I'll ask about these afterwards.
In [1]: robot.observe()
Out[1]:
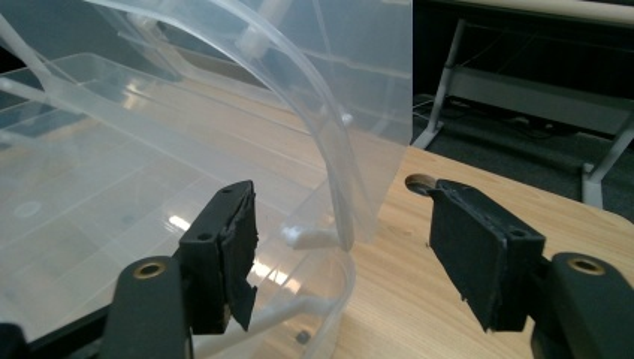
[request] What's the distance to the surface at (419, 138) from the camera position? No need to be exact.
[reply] It's roughly 6 feet from the lens.
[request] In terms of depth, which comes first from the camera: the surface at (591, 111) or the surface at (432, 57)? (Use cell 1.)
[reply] The closer one is the surface at (591, 111).
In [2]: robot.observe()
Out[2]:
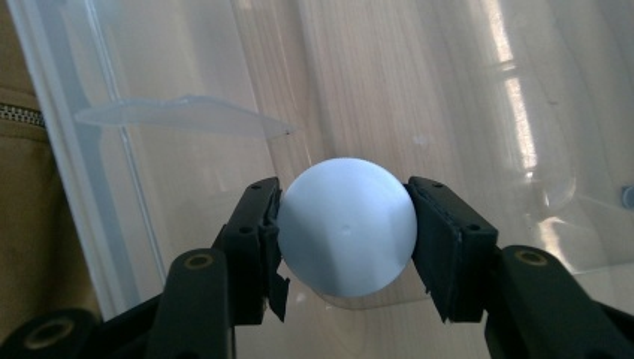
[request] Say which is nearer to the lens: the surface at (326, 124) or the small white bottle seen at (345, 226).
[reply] Should be the small white bottle seen at (345, 226).
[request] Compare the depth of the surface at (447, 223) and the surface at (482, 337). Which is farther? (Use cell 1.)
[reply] The surface at (482, 337) is farther.
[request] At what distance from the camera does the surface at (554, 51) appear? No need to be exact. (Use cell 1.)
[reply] 5 feet from the camera.
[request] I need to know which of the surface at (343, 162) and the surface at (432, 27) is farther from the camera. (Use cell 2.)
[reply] It's the surface at (432, 27).
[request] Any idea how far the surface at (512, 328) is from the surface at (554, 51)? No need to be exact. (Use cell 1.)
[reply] Straight line: 7 feet.
